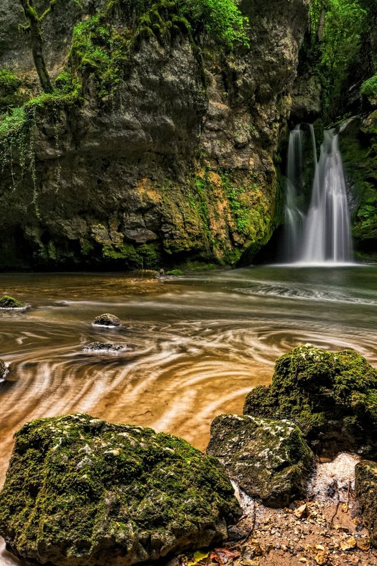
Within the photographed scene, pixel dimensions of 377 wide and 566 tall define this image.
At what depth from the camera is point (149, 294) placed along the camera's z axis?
32.7 ft

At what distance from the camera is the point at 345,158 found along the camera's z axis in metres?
21.4

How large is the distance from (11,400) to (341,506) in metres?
2.59

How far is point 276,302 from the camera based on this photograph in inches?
369

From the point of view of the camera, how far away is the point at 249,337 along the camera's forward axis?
5672 millimetres

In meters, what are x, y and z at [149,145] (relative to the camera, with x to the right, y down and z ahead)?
(-1.53, -5.36, 14.88)

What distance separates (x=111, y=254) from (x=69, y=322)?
9363 mm

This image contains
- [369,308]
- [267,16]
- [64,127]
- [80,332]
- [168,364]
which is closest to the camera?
[168,364]

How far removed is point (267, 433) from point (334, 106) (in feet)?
89.6

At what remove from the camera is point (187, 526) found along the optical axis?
1646mm

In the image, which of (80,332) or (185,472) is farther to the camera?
(80,332)

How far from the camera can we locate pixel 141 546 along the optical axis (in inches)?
62.0

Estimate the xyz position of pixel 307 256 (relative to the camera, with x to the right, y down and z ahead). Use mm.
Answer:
(6326, -1429, 20359)

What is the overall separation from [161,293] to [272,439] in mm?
8213

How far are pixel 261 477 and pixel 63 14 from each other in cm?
2113

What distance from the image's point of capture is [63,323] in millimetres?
6359

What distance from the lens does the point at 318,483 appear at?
6.76ft

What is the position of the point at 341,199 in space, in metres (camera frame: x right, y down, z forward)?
(8.39, -4.58, 20.97)

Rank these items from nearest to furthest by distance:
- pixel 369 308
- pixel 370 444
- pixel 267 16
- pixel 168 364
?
1. pixel 370 444
2. pixel 168 364
3. pixel 369 308
4. pixel 267 16

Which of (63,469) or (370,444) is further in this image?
(370,444)

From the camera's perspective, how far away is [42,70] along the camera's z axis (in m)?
13.5

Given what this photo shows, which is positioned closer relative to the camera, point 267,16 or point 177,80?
point 177,80

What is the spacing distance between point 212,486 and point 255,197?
17402 millimetres
